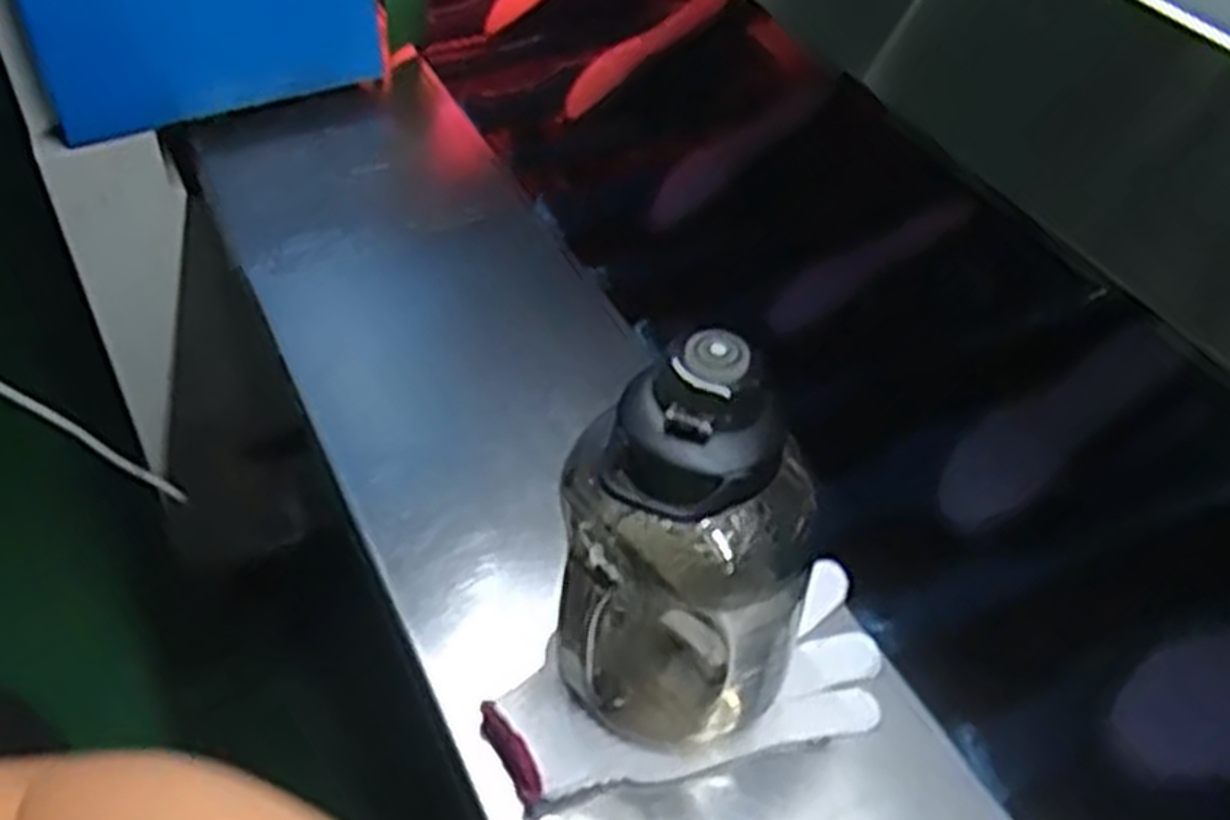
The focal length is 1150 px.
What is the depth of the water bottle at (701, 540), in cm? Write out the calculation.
Opposite edges: (696, 332), (680, 751)
Real size ~ 20.3 cm
Size in the image = sqrt((696 - 680)**2 + (751 - 332)**2) = 419 px
Depth = focal length * real size / size in the image = 1150 * 20.3 / 419 = 55.7 cm
